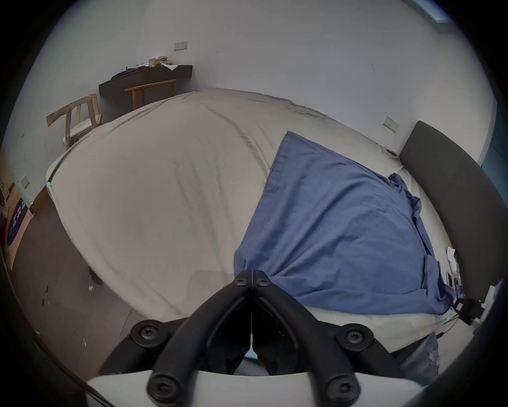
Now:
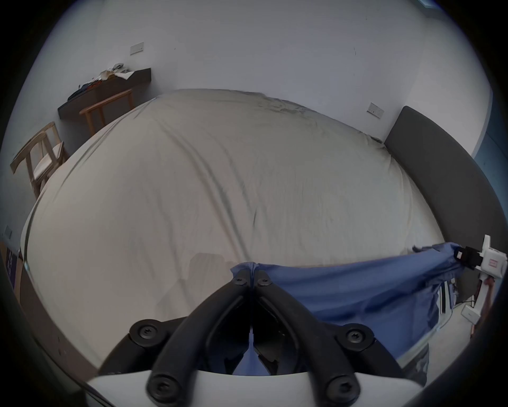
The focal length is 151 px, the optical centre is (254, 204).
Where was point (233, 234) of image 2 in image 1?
[264, 167]
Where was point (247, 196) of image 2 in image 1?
[275, 151]
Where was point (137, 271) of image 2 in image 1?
[181, 176]
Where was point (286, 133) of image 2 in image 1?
[308, 128]
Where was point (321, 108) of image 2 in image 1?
[341, 118]
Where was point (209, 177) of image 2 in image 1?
[247, 137]
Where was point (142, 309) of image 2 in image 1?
[176, 199]
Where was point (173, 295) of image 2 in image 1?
[210, 192]
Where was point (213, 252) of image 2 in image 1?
[248, 172]
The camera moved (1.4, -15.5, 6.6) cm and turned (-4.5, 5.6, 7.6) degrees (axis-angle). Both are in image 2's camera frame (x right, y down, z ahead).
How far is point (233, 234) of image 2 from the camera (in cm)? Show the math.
Same point in image 1: (264, 167)
Lens distortion: small
With the camera's turn undone = (264, 167) rotated by (4.5, -5.6, -7.6) degrees = (243, 154)
Disparity in y = 154 − 234 = -80 px
Pixels from centre = 154 − 204 = -50 px
Depth = (focal length × move down − pixels from centre × move ahead) / disparity = (151 × (-15.5) − (-50) × 6.6) / (-80) = (-2340.5 − (-330)) / (-80) = -2010.5 / (-80) = 25.1 cm
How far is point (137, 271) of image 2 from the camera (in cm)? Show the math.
Same point in image 1: (181, 176)
Lens distortion: too large to triangulate
Depth by eye ≈ 17.1 cm
